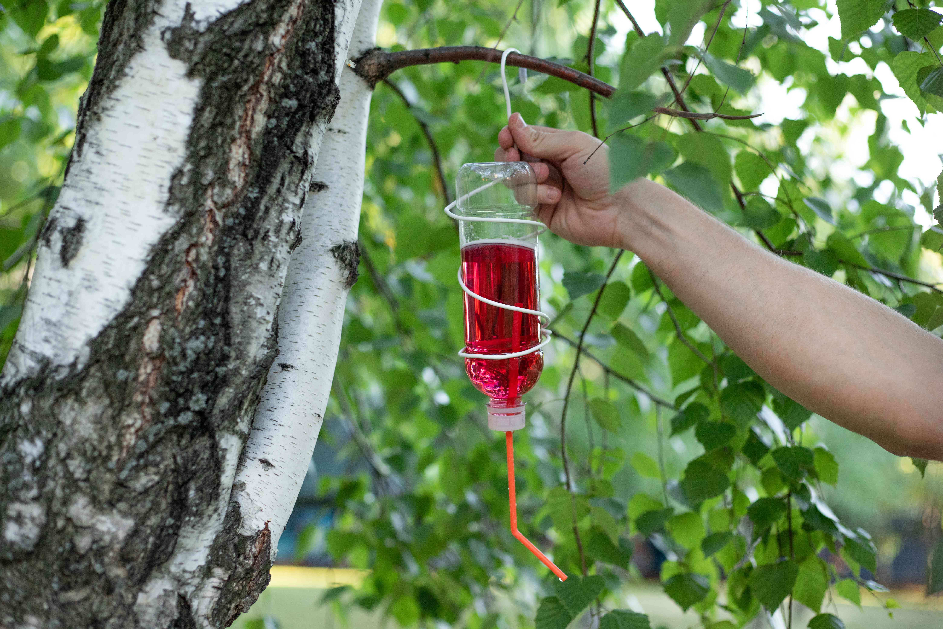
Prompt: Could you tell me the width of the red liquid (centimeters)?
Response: 5.6 cm

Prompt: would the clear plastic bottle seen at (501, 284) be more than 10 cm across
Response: nope

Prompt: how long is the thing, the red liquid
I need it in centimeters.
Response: 12.6 cm

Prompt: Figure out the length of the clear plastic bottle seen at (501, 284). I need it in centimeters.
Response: 21.7 cm

